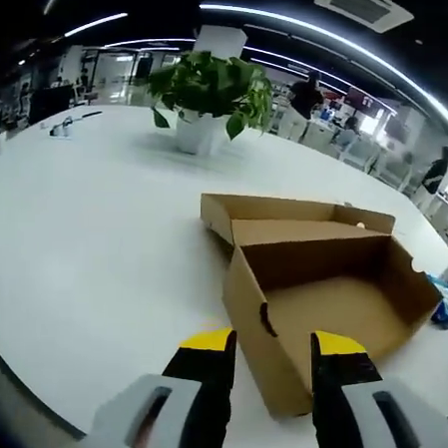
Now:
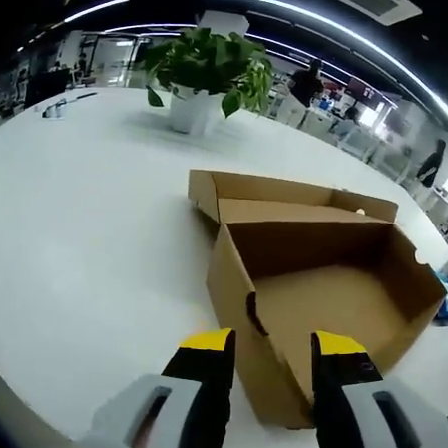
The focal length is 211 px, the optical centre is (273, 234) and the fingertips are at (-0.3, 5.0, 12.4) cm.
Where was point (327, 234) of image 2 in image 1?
[331, 249]
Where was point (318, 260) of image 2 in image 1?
[323, 273]
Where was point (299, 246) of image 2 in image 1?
[303, 262]
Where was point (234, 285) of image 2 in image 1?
[249, 300]
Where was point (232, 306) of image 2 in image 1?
[246, 316]
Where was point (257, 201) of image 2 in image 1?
[266, 220]
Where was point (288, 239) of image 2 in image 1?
[293, 256]
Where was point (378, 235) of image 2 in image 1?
[377, 247]
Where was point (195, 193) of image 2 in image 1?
[208, 215]
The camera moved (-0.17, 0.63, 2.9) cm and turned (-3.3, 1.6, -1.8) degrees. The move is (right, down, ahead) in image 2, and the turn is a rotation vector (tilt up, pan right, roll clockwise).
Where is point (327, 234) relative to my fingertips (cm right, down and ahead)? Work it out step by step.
Same point in image 1: (331, 249)
Lens distortion: small
With the camera's turn undone = (331, 249) rotated by (3.3, -1.6, 1.8) degrees = (324, 238)
Shift in y = 238 - 234 = 4 px, too small to triangulate
Estimated depth: about 25.2 cm
Right of the camera: about 6.6 cm
Down from the camera: about 0.0 cm
From the fingertips = (right, down, depth) - fingertips = (6.6, 0.0, 25.2) - (-0.3, 5.0, 12.4) = (6.9, -5.0, 12.8) cm
If I closed now, would that point be between the fingertips? no
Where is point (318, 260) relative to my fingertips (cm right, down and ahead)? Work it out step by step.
Same point in image 1: (323, 273)
Lens distortion: small
With the camera's turn undone = (323, 273) rotated by (3.3, -1.6, 1.8) degrees = (315, 262)
Shift in x = 315 - 318 = -3 px, too small to triangulate
Estimated depth: about 28.3 cm
Right of the camera: about 6.2 cm
Down from the camera: about 3.6 cm
From the fingertips = (right, down, depth) - fingertips = (6.2, 3.6, 28.3) - (-0.3, 5.0, 12.4) = (6.5, -1.4, 15.9) cm
If I closed now, would that point be between the fingertips? no
